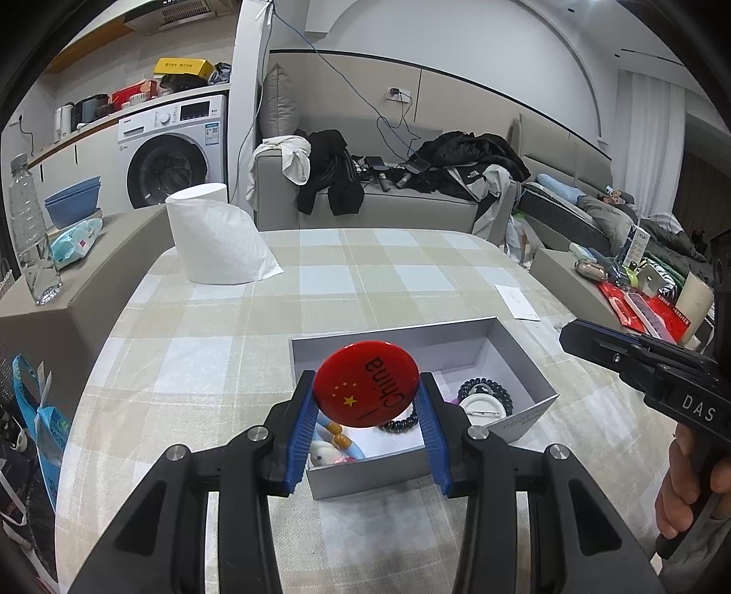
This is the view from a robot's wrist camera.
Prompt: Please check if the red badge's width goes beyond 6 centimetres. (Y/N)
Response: N.

